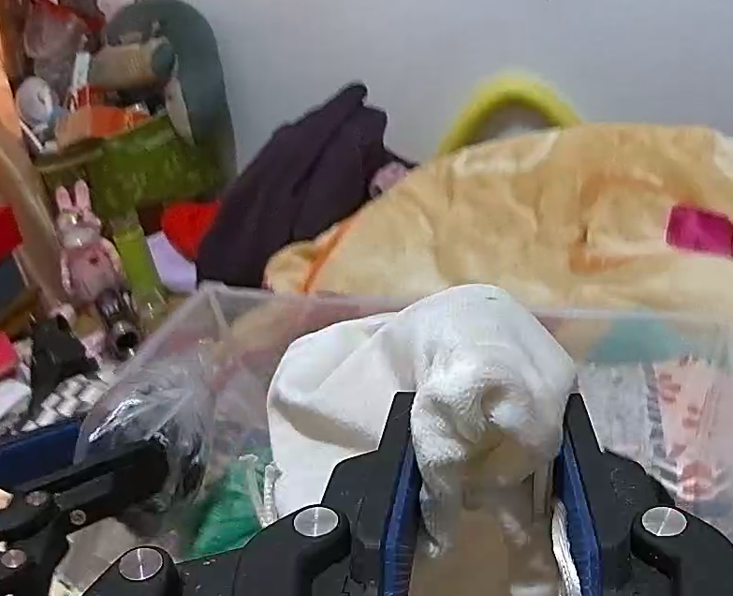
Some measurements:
Who's farther from the camera here, the spot at (x=143, y=115) or the white drawstring cloth pouch near (x=471, y=393)? Answer: spot at (x=143, y=115)
Tell me if the spot at (x=381, y=595) is beyond 100 mm from the camera. (yes/no) Answer: no
The spot at (x=308, y=214) and the spot at (x=147, y=39): which of them is farther from the lens? Answer: spot at (x=147, y=39)
Checking: how far is the spot at (x=445, y=515) from my camera right now in millimetres? Leave out the unit. Answer: 99
